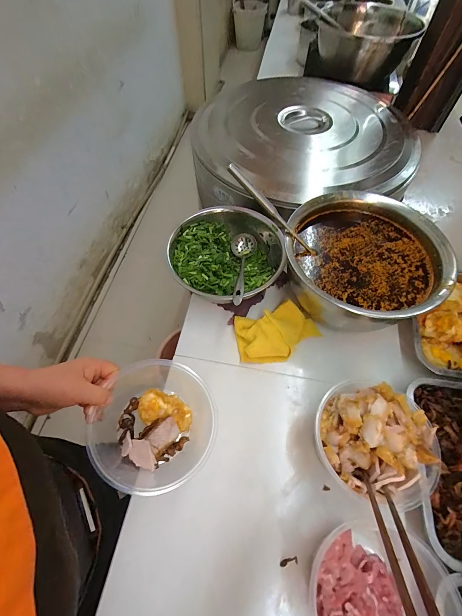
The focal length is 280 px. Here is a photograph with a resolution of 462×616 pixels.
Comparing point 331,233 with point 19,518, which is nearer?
point 19,518

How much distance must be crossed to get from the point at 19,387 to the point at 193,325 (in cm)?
33.8

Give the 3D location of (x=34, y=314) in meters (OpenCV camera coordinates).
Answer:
(-0.786, 0.027, 1.123)

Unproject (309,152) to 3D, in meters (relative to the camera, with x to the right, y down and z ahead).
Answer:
(0.203, -0.405, 0.729)

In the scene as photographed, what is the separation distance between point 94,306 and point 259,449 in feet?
4.401

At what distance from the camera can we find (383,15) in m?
1.031

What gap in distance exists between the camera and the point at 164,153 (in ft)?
7.269

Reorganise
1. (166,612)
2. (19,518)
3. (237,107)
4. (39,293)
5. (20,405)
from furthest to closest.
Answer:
(39,293) > (237,107) > (166,612) > (20,405) > (19,518)

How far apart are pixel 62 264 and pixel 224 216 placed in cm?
92.1

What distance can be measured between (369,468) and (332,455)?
0.154ft

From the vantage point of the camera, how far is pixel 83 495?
0.414 meters

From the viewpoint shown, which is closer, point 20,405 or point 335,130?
point 20,405

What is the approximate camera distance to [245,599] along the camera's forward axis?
1.270 feet

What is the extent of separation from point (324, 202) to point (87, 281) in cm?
128.3

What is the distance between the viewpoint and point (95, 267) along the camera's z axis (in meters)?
1.523

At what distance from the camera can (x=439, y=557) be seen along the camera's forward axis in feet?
1.259

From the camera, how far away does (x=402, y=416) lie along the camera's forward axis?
393 millimetres

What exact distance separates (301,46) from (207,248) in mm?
1359

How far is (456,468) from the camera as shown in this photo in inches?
17.02

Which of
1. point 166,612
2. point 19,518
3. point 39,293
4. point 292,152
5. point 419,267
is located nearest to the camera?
point 19,518

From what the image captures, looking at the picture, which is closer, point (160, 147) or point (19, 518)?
point (19, 518)

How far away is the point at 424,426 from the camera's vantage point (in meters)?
0.404

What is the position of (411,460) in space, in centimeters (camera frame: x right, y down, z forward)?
(25.1, 21.1, 38.9)
